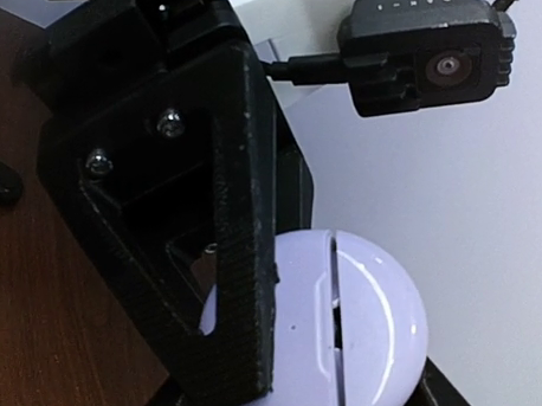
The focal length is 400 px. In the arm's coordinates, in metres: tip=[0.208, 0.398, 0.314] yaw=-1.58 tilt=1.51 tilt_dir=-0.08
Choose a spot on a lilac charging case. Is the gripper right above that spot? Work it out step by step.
Lilac charging case: pixel (342, 382)
Spot straight below the gripper: (305, 370)
Error right in the picture ≈ -0.012 m (measured in the arm's xy plane; from this camera angle, the point appears right of the landing spot)
Error up in the picture ≈ -0.016 m
Picture right, in the arm's axes = (cos(yaw), sin(yaw)) = (cos(-1.58), sin(-1.58)) = (-0.009, -1.000)
Picture up, in the arm's axes = (-sin(yaw), cos(yaw)) = (1.000, -0.009)
Move = error right × picture right + error up × picture up = -0.012 × (-0.009, -1.000) + (-0.016) × (1.000, -0.009) = (-0.016, 0.012) m
Goal = tip + move = (0.208, 0.398) + (-0.016, 0.012) = (0.192, 0.410) m
Length of the move = √((-0.016)² + 0.012²) = 0.02000 m
Lined up (within 0.02 m)? 0.02000 ≥ 0.02, so no
